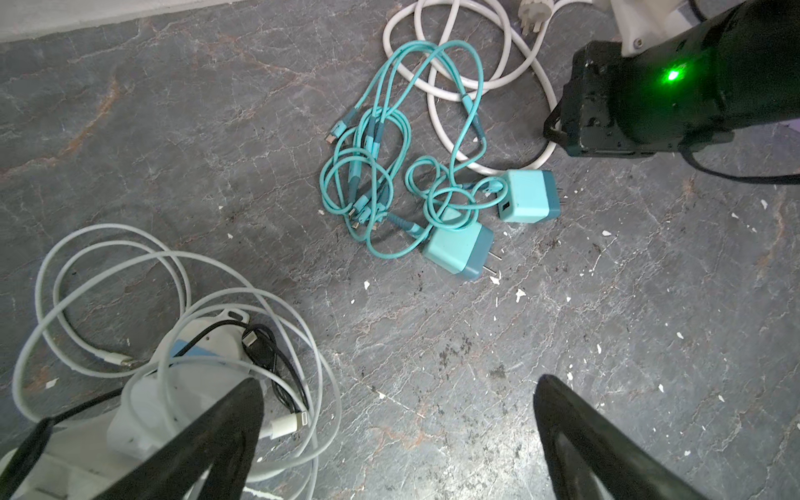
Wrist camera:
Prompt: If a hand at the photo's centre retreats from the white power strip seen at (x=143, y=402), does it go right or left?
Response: right

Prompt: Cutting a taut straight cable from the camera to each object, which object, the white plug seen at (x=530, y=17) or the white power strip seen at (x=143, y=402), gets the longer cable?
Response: the white plug

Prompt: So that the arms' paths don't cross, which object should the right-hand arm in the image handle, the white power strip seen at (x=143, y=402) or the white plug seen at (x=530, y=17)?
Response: the white plug

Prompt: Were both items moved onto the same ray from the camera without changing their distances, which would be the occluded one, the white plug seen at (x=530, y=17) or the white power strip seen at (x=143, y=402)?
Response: the white plug

